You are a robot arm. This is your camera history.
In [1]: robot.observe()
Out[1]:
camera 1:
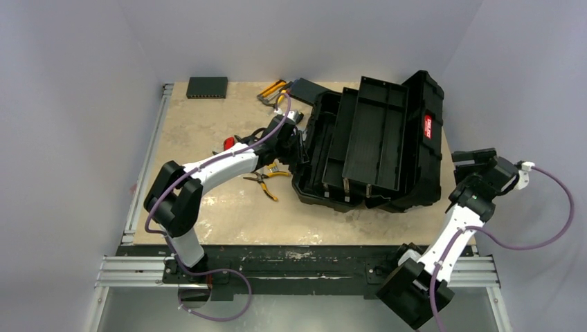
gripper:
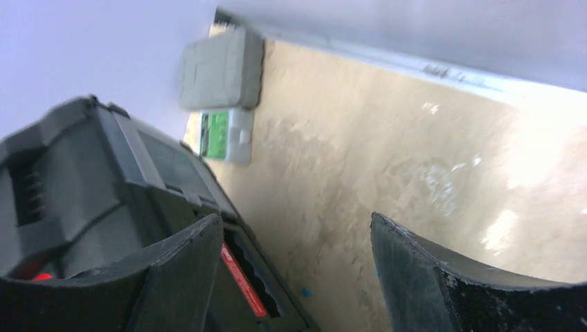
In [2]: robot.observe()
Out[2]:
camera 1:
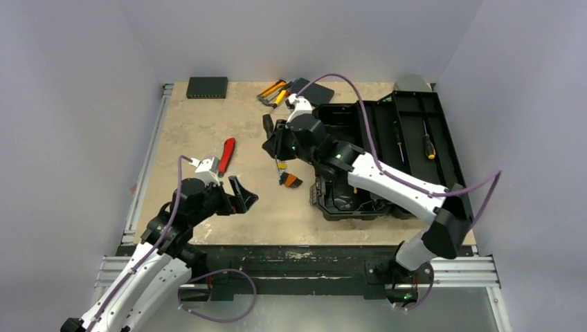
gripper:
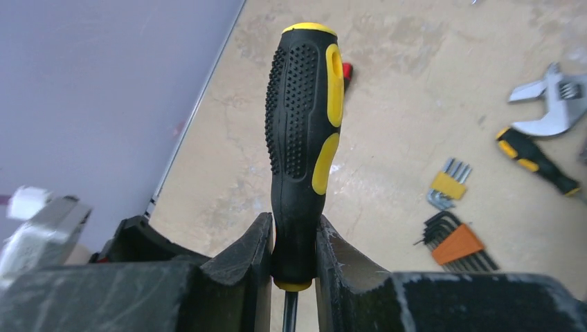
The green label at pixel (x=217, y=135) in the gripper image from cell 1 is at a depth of 19.6 in.
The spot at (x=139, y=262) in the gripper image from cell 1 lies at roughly 3.3 in from the camera.
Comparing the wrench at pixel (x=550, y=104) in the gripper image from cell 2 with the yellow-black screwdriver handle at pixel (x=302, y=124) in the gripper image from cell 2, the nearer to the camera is the yellow-black screwdriver handle.
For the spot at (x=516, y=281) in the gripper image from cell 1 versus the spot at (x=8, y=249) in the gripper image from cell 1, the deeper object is the spot at (x=8, y=249) in the gripper image from cell 1.
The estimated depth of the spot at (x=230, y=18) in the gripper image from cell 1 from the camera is 22.5 in.
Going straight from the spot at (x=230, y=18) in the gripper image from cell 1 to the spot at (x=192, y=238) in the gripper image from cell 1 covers 22.5 in.
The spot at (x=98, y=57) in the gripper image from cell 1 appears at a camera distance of 19.3 in.
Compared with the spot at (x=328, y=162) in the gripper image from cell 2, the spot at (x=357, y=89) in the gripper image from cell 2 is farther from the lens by 12.3 in.
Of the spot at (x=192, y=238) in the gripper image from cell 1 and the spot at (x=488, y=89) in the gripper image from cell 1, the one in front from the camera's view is the spot at (x=192, y=238) in the gripper image from cell 1.
